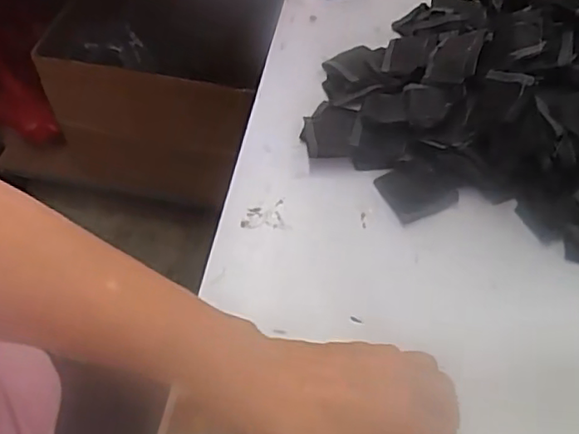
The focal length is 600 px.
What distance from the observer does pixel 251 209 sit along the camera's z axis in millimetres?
487

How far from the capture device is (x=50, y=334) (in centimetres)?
31.8

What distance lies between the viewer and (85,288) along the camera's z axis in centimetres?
31.7

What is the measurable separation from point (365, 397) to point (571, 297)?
0.218 metres

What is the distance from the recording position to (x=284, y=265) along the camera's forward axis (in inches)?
18.30

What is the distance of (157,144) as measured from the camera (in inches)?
42.18

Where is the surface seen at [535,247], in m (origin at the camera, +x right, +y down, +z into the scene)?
(0.190, 0.021, 0.466)

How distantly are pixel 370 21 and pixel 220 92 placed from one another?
0.376m

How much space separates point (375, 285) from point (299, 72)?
0.742ft

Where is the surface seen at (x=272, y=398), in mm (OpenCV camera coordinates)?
(-8, 84, 304)

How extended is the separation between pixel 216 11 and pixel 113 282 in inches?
29.02

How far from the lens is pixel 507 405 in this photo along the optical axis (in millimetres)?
408

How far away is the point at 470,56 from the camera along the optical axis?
0.497m

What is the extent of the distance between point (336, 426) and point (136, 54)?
2.965ft

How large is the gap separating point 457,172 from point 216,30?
0.634 metres

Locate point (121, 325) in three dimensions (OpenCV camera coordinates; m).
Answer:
(-0.083, 0.051, 0.315)

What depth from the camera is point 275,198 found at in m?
0.493

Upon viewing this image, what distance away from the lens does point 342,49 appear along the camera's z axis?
58.6 centimetres
